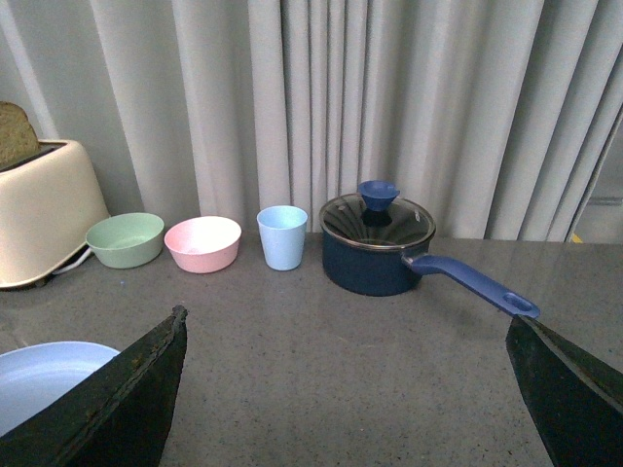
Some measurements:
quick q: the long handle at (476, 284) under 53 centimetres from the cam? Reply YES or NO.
YES
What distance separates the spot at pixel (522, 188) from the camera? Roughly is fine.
64 centimetres
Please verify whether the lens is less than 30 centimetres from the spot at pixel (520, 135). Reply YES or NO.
NO
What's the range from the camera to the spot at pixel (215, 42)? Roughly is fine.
55 centimetres
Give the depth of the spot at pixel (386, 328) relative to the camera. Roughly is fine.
49 centimetres
